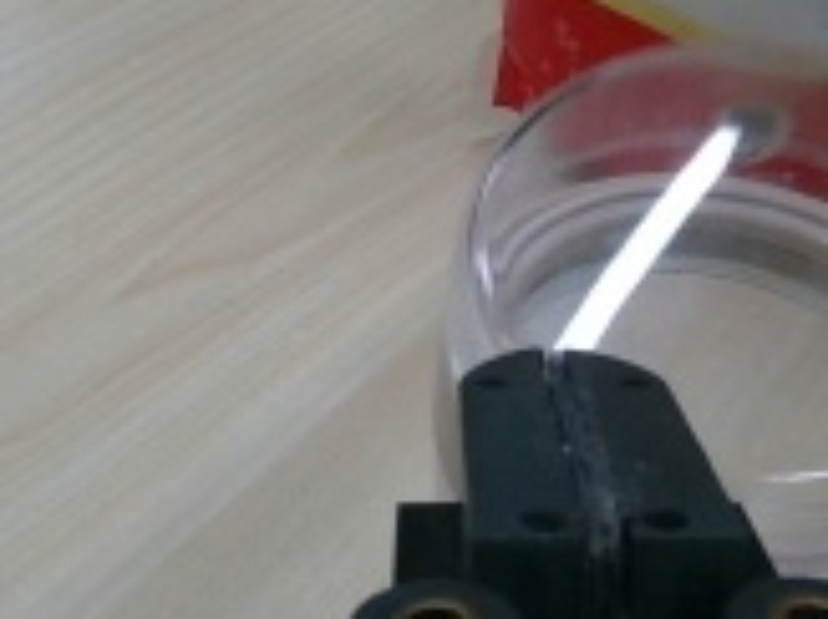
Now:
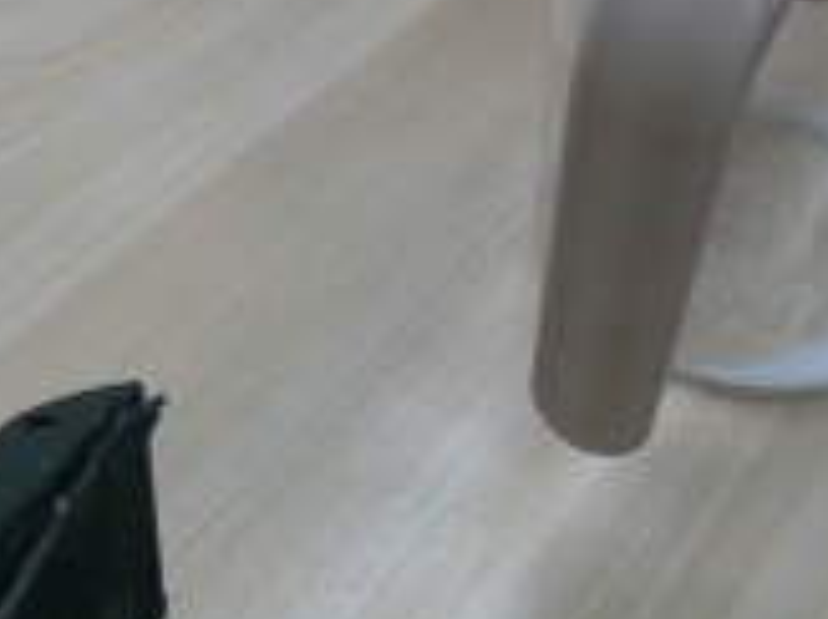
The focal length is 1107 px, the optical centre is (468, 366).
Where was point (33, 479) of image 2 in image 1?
on the gripper
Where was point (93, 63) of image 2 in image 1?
[15, 460]
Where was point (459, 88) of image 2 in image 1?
[362, 500]
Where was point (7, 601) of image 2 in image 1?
on the gripper
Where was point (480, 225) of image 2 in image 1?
out of view
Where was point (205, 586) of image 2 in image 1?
out of view
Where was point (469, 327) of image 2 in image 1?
out of view
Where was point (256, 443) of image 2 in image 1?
out of view
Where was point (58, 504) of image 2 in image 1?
on the gripper
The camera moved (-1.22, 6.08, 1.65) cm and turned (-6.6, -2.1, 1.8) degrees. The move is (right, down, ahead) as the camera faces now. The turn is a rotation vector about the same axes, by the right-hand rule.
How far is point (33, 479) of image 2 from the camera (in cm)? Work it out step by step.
Match in image 1: it moves with the camera, so can't triangulate
Depth by eye ≈ 7.9 cm
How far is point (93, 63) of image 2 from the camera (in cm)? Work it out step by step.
Match in image 1: (15, 460)
Lens distortion: small
Corrected for the turn = (15, 460) rotated by (6.6, 2.1, -1.8) degrees = (64, 345)
Shift in y = 345 − 63 = 282 px
Pixels from centre = 345 − 366 = -21 px
Depth = (focal length × move down − pixels from centre × move ahead) / shift = (1107 × 6.08 − (-21) × 1.65) / 282 = (6730.56 − (-34.65)) / 282 = 6765.21 / 282 = 24.0 cm
